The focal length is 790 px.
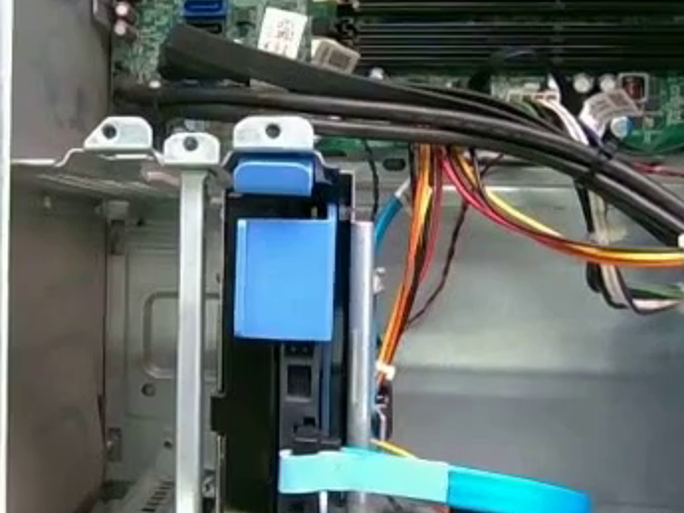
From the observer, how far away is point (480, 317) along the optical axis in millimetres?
328

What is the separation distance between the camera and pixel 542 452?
0.328 metres

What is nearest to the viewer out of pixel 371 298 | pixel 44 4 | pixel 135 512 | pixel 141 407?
pixel 371 298

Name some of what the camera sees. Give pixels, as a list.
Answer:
- light blue data cable (439, 486)

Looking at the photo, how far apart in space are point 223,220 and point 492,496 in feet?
0.266

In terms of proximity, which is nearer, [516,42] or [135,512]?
[135,512]

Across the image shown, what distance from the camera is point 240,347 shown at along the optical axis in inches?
6.82

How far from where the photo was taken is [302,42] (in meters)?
0.245

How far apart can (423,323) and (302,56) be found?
5.06 inches

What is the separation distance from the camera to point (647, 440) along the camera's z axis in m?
0.329

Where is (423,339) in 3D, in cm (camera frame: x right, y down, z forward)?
(3.3, 3.4, 32.8)

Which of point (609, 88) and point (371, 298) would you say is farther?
point (609, 88)

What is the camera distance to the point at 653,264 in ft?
0.750

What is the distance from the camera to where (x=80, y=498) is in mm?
275

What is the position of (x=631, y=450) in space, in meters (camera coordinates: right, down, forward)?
(0.116, 0.078, 0.329)

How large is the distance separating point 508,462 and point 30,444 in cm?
19.2

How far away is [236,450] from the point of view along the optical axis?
0.571 ft

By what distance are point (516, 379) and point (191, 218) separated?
0.196 m
